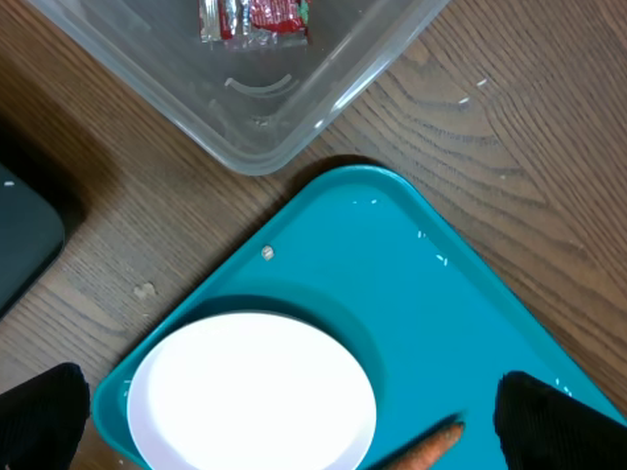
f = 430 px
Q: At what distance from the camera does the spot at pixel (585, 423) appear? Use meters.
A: Depth: 0.071m.
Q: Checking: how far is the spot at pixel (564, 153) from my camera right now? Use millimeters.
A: Its depth is about 296mm.
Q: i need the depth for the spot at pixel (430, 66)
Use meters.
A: Close to 0.271m.
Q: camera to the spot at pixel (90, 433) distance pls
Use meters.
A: Looks like 0.339m.
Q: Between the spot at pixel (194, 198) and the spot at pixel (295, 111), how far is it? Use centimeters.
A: 8.8cm
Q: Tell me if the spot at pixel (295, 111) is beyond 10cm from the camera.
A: Yes.
